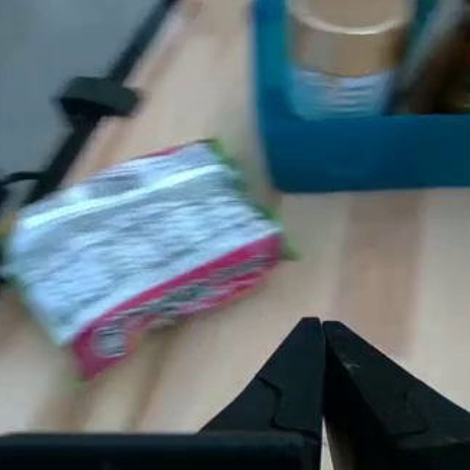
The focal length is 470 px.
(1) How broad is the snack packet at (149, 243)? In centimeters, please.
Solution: 12.0 cm
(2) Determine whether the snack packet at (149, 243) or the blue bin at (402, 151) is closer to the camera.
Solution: The snack packet
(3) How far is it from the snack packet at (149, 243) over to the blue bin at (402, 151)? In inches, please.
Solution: 6.1 in
